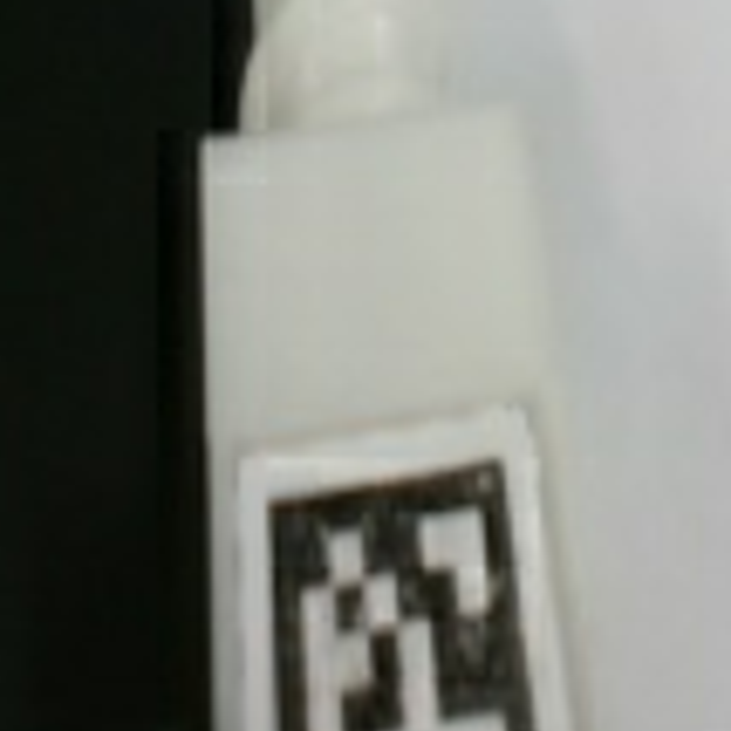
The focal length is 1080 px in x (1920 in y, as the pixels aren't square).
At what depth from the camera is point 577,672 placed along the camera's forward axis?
8.1 cm

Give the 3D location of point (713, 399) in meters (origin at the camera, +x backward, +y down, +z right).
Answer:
(-0.126, 0.002, 0.041)

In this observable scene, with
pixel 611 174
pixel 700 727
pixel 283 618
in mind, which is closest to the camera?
pixel 283 618

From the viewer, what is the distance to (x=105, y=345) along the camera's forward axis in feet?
0.426

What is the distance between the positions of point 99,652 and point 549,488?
0.178 ft

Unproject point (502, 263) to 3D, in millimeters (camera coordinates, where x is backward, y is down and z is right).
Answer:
(-93, -5, 12)

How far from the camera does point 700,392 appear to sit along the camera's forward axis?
0.127 m

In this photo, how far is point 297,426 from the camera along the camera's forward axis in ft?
0.289

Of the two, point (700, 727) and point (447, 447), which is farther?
point (700, 727)

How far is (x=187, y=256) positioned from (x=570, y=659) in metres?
0.067

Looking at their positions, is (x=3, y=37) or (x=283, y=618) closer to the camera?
(x=283, y=618)

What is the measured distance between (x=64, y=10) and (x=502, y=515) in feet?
0.288

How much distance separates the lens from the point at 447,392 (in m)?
0.089

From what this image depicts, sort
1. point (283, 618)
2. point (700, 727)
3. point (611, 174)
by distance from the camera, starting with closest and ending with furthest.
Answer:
point (283, 618)
point (700, 727)
point (611, 174)

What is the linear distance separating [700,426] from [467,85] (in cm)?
4.0

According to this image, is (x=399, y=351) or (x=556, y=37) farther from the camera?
(x=556, y=37)

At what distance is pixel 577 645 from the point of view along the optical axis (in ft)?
0.269

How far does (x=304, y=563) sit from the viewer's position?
0.084m

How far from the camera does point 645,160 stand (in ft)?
0.452

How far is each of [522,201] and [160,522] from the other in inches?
1.92

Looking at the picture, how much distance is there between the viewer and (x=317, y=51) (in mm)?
109

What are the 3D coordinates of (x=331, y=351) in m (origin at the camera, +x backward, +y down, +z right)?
(-0.091, -0.001, -0.003)
